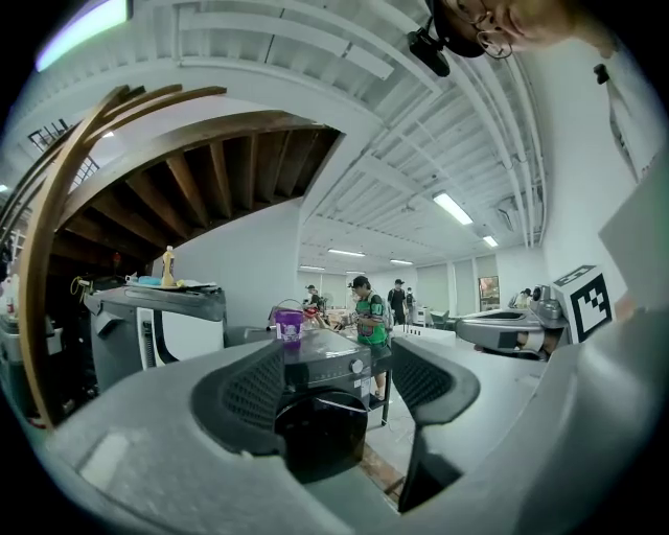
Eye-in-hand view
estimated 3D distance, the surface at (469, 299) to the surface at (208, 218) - 6.70 metres
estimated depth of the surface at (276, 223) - 2.02 metres
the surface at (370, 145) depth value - 1.17 metres
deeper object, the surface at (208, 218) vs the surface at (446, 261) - the surface at (446, 261)
